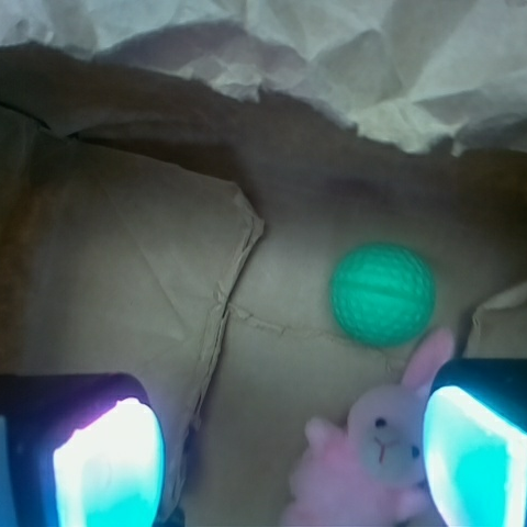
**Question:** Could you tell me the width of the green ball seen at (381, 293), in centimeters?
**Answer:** 3.5 cm

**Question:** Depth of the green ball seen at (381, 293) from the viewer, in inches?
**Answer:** 4.6 in

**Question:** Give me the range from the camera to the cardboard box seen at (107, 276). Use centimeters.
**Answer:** 15.8 cm

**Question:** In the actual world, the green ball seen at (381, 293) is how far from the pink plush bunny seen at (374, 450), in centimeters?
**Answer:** 5.5 cm

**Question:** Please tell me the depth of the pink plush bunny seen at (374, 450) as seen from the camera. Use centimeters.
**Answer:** 12.3 cm

